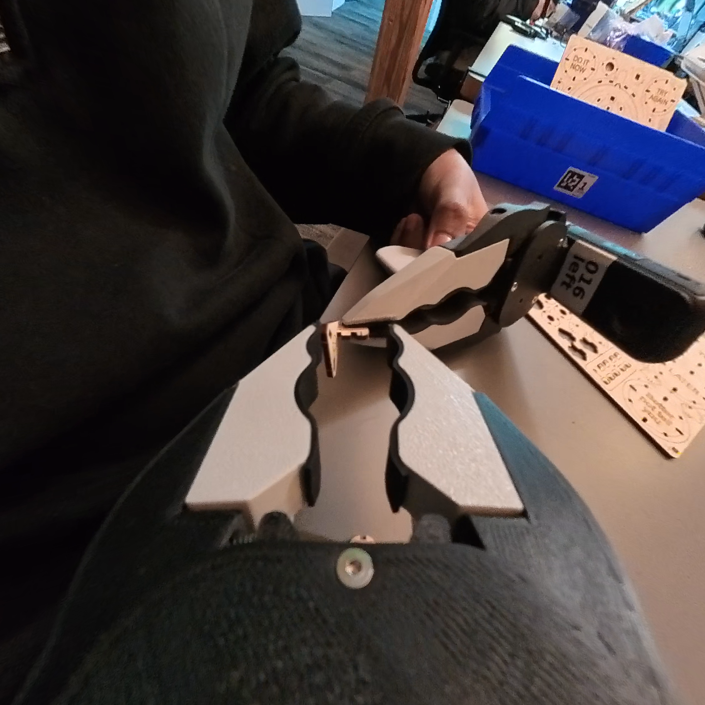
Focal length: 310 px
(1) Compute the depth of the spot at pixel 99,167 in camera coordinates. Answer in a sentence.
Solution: I'd estimate 13.2 centimetres.
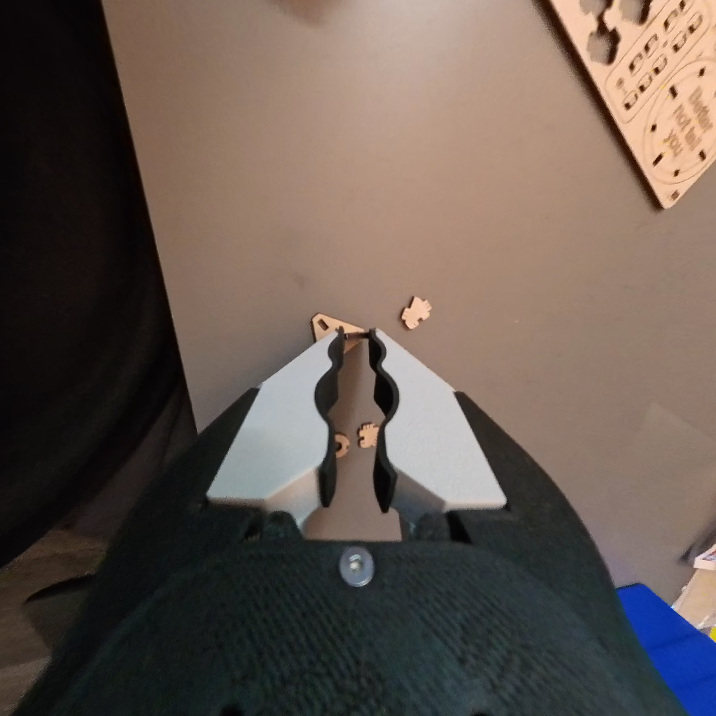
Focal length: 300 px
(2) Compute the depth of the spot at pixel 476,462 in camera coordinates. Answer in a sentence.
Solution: I'd estimate 7.2 centimetres.
